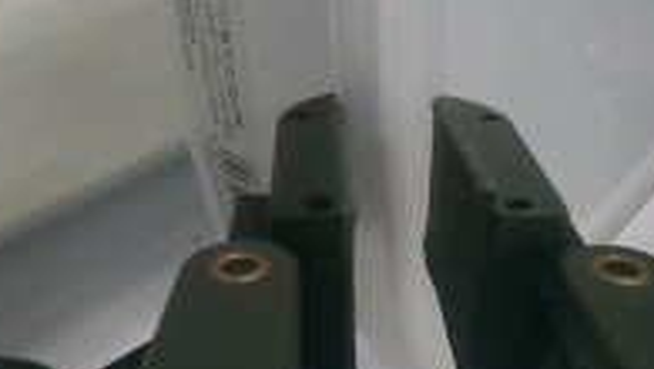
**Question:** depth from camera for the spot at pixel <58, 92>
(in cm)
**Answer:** It's roughly 27.7 centimeters from the lens.

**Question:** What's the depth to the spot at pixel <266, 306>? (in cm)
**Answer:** It's 6.9 centimeters away.

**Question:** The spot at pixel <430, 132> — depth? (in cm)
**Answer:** Close to 11.5 centimeters.

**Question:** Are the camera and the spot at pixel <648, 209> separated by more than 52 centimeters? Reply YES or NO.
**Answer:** NO

